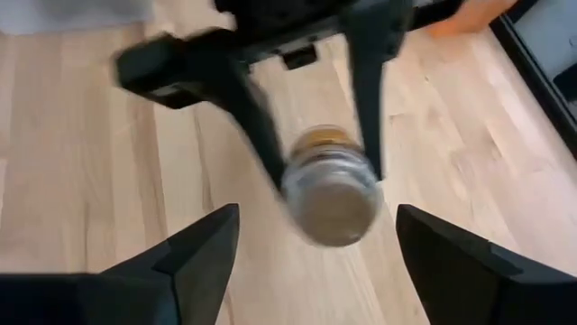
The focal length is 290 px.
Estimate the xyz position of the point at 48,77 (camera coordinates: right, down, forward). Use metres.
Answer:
(-0.272, -0.097, 0.326)

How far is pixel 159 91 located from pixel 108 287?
0.142 meters

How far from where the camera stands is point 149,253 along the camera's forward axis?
66mm

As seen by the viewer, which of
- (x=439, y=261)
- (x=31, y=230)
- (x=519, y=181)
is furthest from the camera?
(x=519, y=181)

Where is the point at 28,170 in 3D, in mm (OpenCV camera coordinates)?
(-257, 7, 285)

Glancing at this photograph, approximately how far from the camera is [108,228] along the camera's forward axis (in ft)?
0.906

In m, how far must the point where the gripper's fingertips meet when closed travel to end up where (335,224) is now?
0.014

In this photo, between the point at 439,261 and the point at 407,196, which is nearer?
the point at 439,261

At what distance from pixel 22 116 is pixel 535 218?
59.5cm

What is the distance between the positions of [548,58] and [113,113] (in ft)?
7.934

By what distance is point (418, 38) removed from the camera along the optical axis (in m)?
0.447

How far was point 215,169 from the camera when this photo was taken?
1.036ft

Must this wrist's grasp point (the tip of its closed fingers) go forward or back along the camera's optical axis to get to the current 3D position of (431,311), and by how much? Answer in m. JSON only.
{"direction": "back", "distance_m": 0.026}

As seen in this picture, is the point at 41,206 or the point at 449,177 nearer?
the point at 41,206

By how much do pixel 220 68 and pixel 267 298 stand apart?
0.222 metres

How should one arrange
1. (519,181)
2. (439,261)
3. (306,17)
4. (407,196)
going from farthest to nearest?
(519,181) > (407,196) > (306,17) > (439,261)

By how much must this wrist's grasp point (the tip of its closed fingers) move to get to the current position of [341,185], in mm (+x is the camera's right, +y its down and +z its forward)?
(10, -10, 4)

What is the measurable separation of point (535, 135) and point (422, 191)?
212 mm

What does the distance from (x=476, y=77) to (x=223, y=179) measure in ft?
1.309

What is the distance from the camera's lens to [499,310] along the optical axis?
0.196ft

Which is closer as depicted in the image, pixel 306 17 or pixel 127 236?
pixel 306 17

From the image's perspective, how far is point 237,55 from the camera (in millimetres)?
145

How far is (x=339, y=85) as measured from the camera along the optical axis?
386 mm

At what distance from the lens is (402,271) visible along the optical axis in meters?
0.305

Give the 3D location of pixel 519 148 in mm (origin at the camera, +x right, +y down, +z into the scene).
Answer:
(314, -20, 394)

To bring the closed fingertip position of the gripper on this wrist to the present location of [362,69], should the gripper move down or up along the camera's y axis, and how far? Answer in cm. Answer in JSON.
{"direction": "up", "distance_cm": 6.1}

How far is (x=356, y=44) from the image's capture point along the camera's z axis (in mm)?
127
